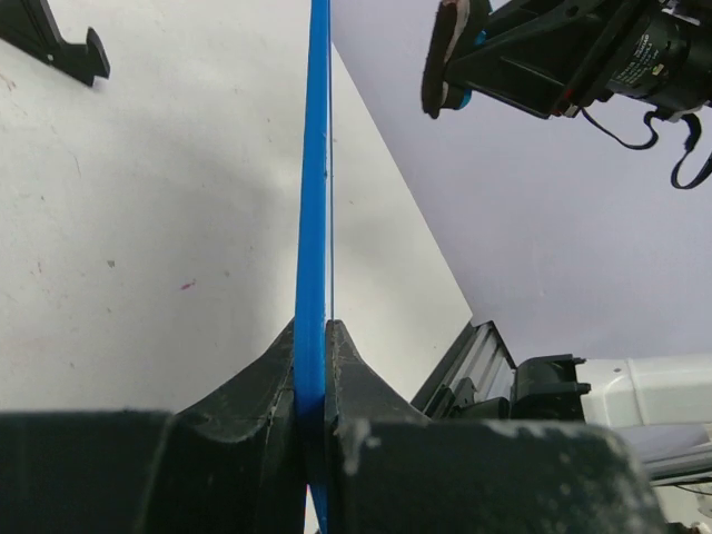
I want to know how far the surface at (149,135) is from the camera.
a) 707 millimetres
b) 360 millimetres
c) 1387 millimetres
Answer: b
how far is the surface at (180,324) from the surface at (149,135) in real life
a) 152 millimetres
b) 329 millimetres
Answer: a
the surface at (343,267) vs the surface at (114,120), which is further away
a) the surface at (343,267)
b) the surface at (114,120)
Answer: a
